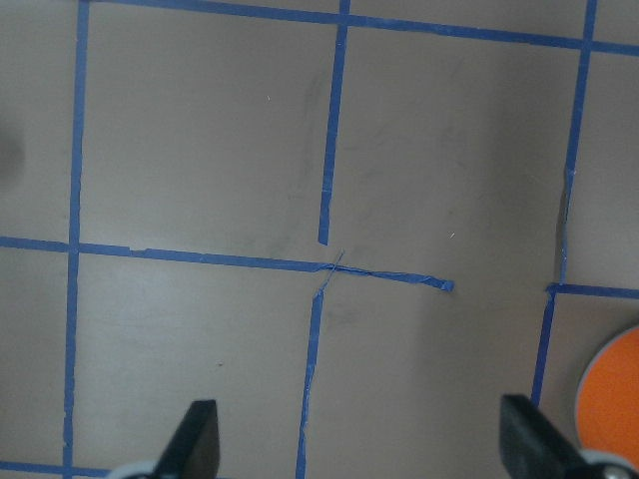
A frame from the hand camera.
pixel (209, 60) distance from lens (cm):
43.7
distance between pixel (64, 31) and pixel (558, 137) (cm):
48.2
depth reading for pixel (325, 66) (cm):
44.0
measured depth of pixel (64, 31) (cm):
43.1
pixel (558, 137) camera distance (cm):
45.4
